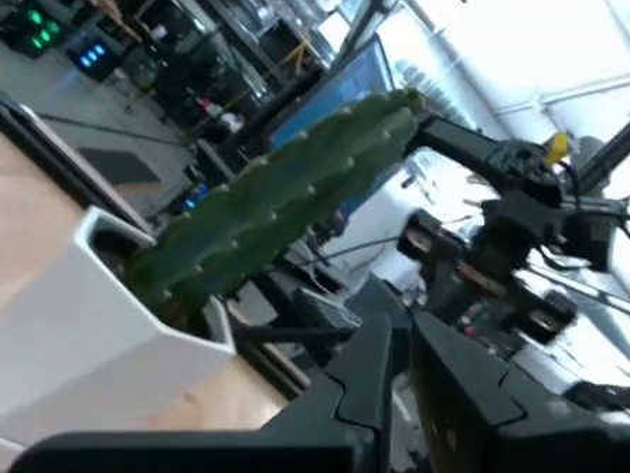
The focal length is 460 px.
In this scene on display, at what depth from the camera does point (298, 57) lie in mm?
4231

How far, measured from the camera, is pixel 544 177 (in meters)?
0.470

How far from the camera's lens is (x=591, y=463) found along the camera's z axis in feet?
0.118

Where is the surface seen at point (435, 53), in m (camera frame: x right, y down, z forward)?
(1.088, -1.648, 4.063)

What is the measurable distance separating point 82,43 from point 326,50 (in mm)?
2141

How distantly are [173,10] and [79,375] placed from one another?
187.55 inches

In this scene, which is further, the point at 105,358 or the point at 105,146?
the point at 105,146

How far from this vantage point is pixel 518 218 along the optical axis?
395mm

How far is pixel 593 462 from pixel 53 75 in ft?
14.969

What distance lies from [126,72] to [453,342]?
5039 millimetres

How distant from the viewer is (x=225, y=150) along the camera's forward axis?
1266mm

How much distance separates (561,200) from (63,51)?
4816mm

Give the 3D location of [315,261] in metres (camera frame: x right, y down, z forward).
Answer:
(0.004, 0.072, 1.325)

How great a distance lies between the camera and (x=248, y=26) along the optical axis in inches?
168.84

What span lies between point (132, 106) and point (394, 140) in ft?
16.283

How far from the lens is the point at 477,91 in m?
4.118

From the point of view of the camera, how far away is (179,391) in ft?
1.043

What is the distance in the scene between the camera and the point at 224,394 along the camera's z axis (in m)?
0.612

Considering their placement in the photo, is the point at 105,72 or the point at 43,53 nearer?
the point at 43,53

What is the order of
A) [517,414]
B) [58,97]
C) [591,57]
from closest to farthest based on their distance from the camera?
1. [517,414]
2. [591,57]
3. [58,97]

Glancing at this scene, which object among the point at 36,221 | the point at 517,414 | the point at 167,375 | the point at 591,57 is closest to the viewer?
the point at 517,414

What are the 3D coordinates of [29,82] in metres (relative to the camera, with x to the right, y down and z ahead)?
(-1.909, -1.031, 3.255)

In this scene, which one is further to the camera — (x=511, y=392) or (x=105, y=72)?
(x=105, y=72)
